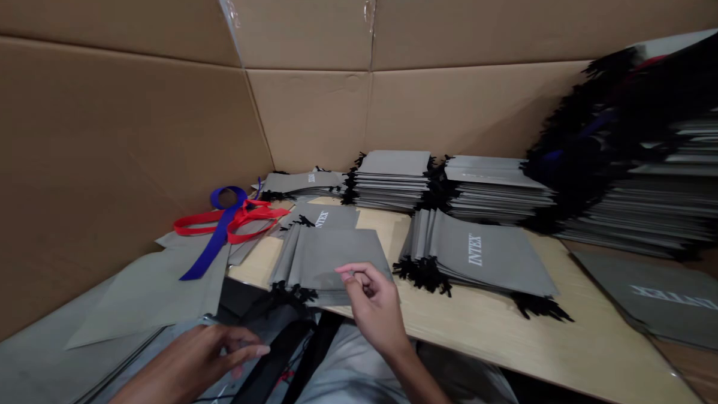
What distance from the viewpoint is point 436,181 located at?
1.502ft

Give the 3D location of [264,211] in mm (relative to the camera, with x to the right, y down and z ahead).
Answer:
(-262, 36, 502)

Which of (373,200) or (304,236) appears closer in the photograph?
(304,236)

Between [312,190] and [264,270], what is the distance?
12.73 inches

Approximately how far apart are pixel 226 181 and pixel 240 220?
157mm

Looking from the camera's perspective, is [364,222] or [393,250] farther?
[364,222]

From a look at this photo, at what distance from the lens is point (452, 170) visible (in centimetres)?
52.2

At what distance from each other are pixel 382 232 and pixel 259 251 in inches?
11.35

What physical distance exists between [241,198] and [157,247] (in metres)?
0.221

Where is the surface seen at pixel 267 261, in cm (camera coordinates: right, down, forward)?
(-19.1, 16.2, 37.8)

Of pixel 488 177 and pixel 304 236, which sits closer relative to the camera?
pixel 304 236

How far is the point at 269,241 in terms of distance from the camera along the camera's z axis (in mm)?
420

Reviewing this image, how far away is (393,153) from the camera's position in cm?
58.6

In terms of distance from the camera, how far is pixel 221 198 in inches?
19.02

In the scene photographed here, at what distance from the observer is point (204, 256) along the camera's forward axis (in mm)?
350

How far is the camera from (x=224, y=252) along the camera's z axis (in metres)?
0.366

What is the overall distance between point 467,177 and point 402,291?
1.206 ft

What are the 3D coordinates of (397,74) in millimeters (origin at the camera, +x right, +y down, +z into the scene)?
(111, -492, 546)

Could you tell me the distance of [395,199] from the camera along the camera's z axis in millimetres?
520

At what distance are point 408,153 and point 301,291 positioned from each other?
1.754ft

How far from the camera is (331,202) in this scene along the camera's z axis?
0.585 meters
